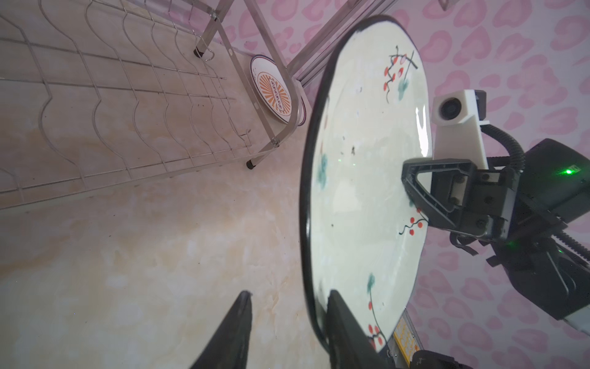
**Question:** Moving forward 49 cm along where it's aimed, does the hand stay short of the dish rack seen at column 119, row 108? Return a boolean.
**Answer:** False

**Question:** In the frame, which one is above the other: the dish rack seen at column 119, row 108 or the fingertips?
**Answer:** The dish rack seen at column 119, row 108

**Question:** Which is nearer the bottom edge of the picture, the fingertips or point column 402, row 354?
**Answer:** Point column 402, row 354

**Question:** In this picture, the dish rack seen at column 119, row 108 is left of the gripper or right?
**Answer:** left

